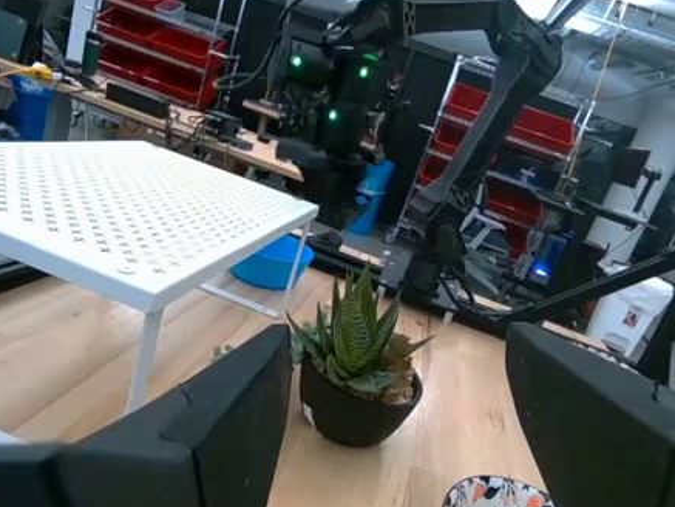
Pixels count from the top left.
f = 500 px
As far as I can tell, the spot at pixel column 578, row 200 is 3.31 m from the camera.
As far as I can tell, the spot at pixel column 5, row 30 is 2.32 m from the camera.
From the viewpoint of this photo, the spot at pixel column 201, row 223 is 0.37 m away.
Depth-wise, of the spot at pixel column 351, row 306 and the spot at pixel column 78, row 68, the nearer is the spot at pixel column 351, row 306.
The distance between the lens and the spot at pixel column 14, row 96 is 2.71 m.
From the lens, the spot at pixel column 604, row 313 is about 3.61 m away.
